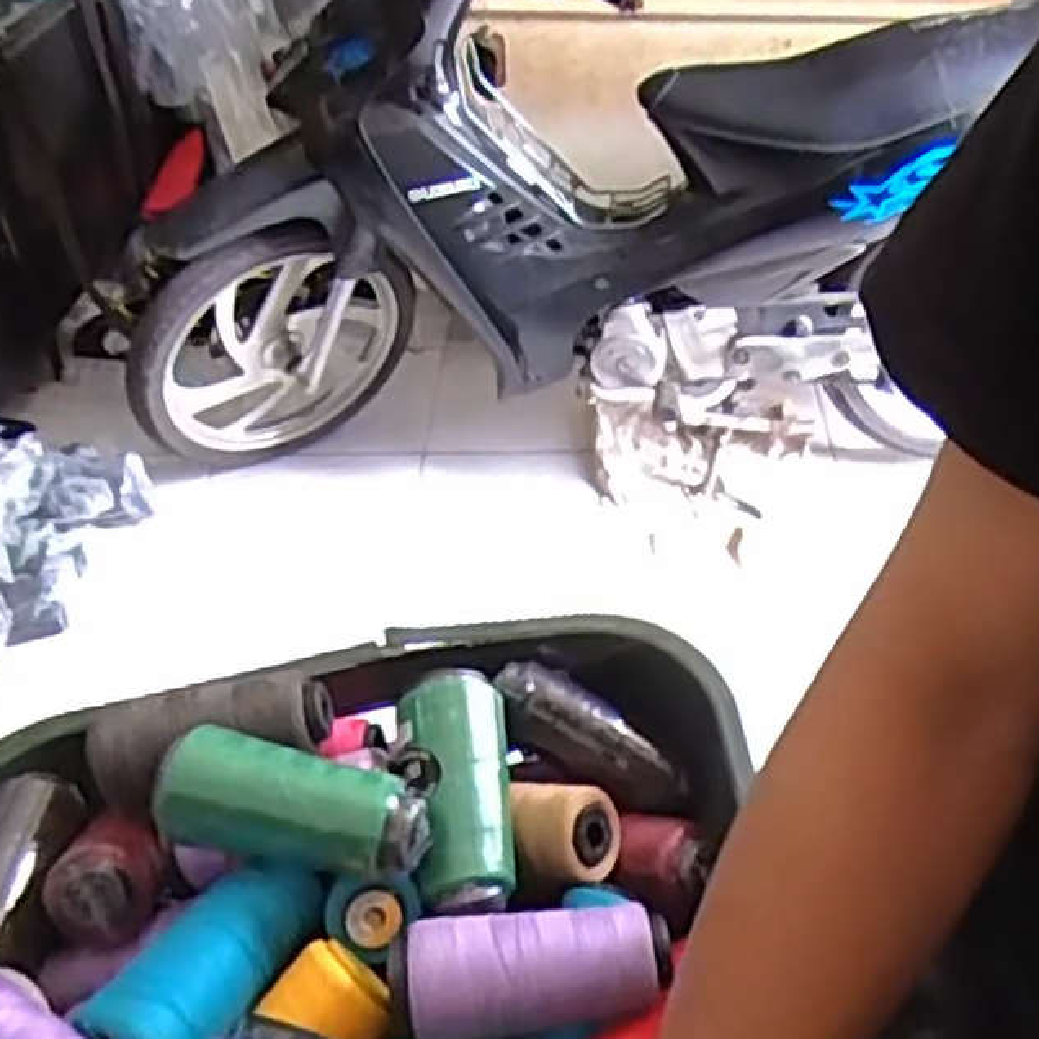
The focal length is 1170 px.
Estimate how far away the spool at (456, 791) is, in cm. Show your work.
Edge pixels: (445, 669), (473, 910)
Physical size ≈ 11.8 cm
Size in pixels = sqrt((473 - 445)^2 + (910 - 669)^2) = 243 px
Distance = focal length * physical size / size in pixels = 1170 * 11.8 / 243 = 56.8 cm
